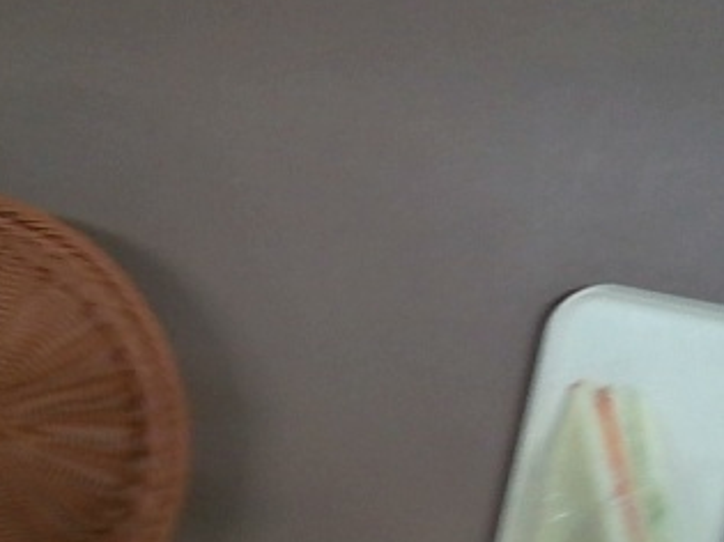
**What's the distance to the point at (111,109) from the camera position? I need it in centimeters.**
56.3

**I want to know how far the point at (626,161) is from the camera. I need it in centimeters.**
56.6

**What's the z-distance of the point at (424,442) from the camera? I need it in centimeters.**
57.0

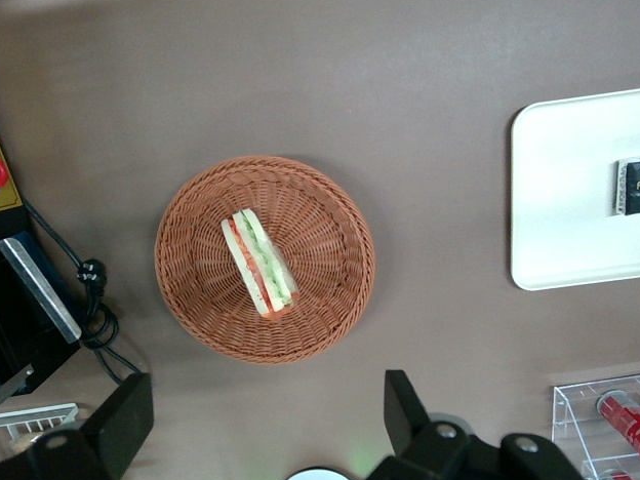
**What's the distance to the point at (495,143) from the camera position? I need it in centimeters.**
53.6

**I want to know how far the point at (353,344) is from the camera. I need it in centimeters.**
62.3

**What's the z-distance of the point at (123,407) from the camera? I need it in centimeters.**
12.1

